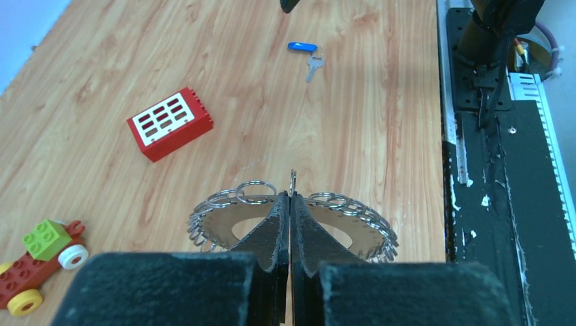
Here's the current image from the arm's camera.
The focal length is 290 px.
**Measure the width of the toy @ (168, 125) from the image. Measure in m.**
0.069 metres.

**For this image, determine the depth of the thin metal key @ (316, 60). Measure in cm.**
45.8 centimetres.

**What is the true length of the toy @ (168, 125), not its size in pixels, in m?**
0.099 metres.

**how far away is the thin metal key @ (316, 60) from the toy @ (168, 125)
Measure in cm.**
24.0 centimetres.

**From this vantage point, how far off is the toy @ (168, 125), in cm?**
39.0 centimetres.

